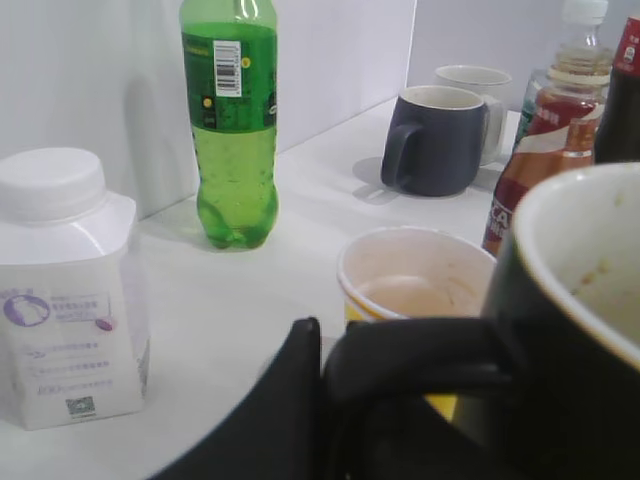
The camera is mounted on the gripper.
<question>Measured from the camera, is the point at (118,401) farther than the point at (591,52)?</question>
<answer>nope</answer>
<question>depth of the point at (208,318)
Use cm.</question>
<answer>30.0</answer>
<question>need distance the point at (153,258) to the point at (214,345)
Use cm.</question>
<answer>10.4</answer>
